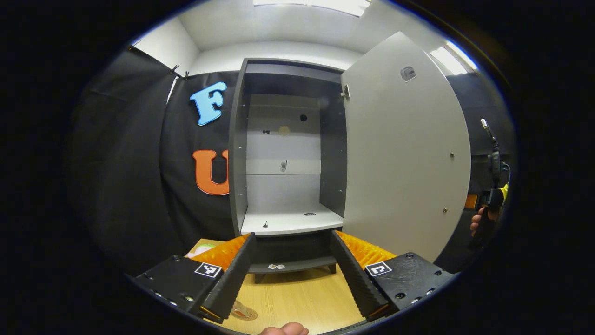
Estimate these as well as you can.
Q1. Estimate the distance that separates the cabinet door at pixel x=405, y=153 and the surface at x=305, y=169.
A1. 49.7cm

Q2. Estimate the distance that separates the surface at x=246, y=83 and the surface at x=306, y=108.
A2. 34.4cm

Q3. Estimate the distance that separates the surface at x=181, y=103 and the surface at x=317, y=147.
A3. 105.3cm

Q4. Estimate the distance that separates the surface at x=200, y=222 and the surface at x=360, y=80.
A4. 117.7cm

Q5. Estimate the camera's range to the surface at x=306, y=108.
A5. 70.9cm

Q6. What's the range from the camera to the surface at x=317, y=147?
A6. 72.4cm

